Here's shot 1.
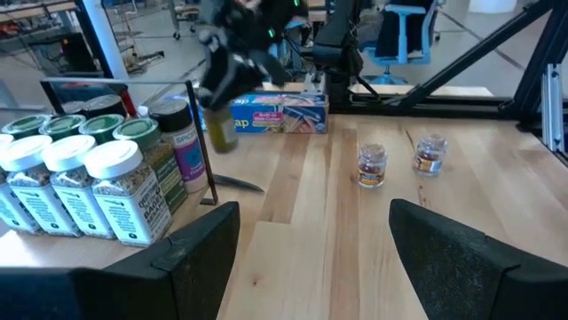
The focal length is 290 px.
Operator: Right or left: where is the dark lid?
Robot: left
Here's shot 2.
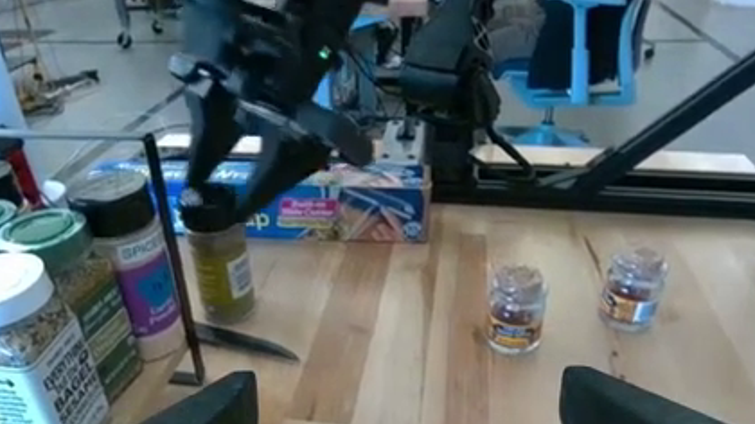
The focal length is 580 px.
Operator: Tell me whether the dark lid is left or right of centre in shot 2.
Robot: left
